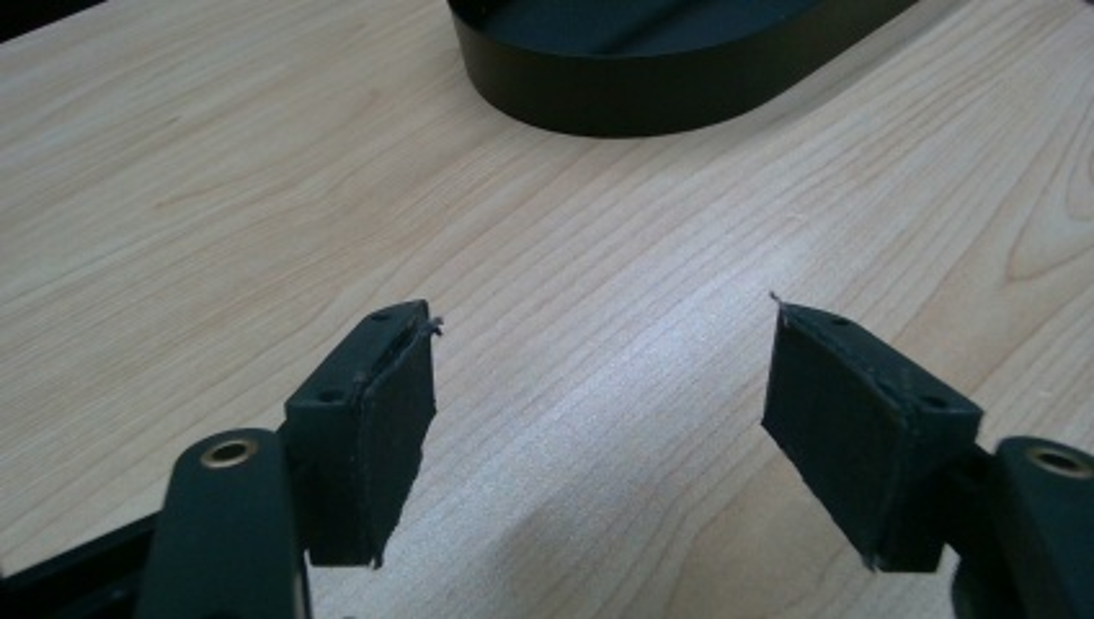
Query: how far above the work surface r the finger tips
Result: 3.2 centimetres
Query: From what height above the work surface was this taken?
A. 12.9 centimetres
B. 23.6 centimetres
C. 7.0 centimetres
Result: A
